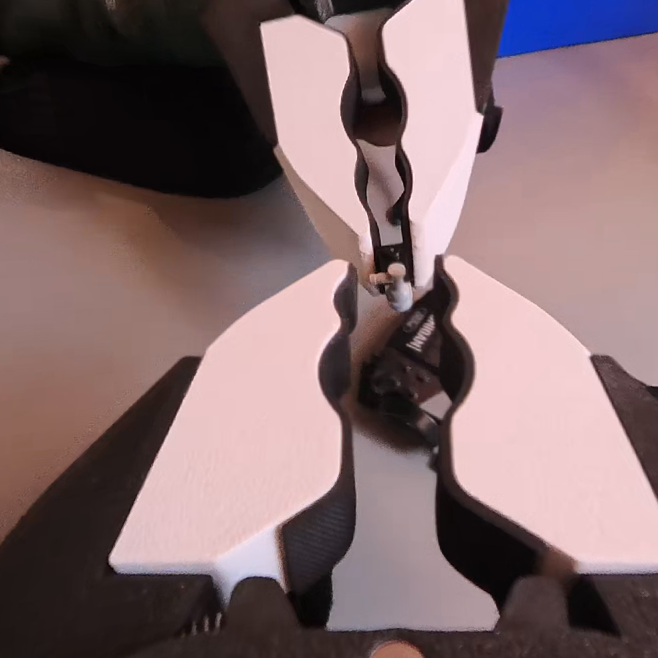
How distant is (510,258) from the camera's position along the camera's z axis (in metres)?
0.276

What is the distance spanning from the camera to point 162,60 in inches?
12.00

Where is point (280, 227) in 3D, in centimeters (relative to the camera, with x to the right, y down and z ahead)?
(-2.4, -5.5, 28.9)

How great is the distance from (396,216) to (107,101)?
177 mm

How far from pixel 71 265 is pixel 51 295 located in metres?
0.018

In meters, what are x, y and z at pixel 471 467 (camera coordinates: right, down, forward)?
(0.020, 0.019, 0.073)

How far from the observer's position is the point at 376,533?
7.87 inches

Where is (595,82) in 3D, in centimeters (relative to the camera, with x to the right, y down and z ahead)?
(20.4, -18.9, 37.8)

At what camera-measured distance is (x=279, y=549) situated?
69 millimetres

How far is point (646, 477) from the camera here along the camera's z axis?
69mm

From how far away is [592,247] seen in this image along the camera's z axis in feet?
0.922

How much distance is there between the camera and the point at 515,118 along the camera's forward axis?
0.349 metres

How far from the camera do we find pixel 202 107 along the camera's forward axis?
0.314 m

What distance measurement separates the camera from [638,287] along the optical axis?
10.43 inches
